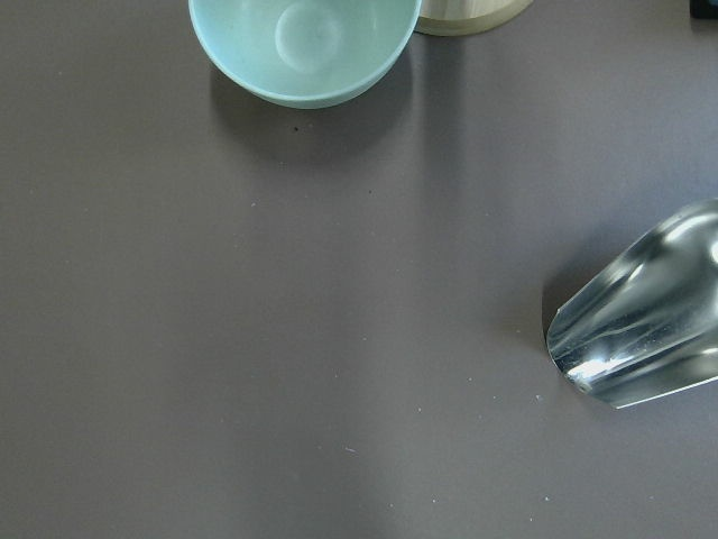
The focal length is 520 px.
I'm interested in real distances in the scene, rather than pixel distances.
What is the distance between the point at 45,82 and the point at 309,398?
0.922 feet

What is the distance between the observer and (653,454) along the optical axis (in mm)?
323

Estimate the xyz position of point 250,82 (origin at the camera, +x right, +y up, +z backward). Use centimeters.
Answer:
(-6.4, 10.9, -30.5)

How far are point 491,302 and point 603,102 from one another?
15.0 centimetres

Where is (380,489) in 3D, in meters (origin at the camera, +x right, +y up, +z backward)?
(0.013, -0.140, -0.328)

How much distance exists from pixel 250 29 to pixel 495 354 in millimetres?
260

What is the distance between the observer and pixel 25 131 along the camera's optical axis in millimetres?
354

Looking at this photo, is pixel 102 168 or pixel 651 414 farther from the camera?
pixel 102 168

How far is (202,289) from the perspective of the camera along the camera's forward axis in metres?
0.342

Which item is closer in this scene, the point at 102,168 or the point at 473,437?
the point at 473,437

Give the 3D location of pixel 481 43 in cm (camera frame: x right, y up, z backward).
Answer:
(8.1, 15.0, -34.6)

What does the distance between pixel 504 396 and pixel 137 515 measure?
0.247 meters

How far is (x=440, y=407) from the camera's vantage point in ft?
1.084

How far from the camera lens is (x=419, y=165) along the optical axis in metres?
0.341

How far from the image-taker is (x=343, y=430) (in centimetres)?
33.2

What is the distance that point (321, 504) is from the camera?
0.329 m

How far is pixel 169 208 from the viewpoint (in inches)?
13.63

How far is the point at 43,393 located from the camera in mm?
341

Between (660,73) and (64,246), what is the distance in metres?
0.411

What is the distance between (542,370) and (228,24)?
29.2cm
